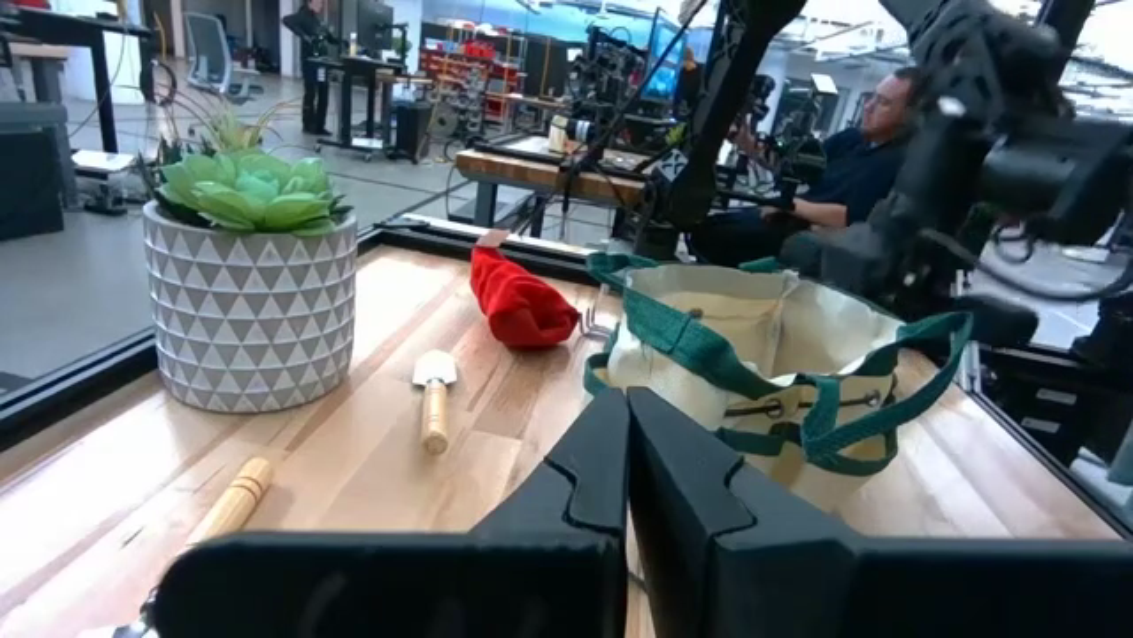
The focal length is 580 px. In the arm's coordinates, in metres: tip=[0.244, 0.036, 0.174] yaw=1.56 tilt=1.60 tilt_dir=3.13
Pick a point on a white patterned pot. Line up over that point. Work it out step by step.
White patterned pot: pixel (248, 266)
Where the gripper would land: below the picture
Error right in the picture ≈ -0.204 m
Error up in the picture ≈ 0.249 m
Picture right, in the arm's axes = (cos(yaw), sin(yaw)) = (cos(1.56), sin(1.56)) = (0.011, 1.000)
Picture up, in the arm's axes = (-sin(yaw), cos(yaw)) = (-1.000, 0.011)
Move = error right · picture right + error up · picture up = -0.204 · (0.011, 1.000) + 0.249 · (-1.000, 0.011) = (-0.251, -0.201) m
Target = tip + move = (0.244, 0.036) + (-0.251, -0.201) = (-0.007, -0.165) m
Distance to move = √((-0.251)² + (-0.201)²) = 0.322 m
Lined up to begin with (within 0.02 m)? 0.322 ≥ 0.02, so no
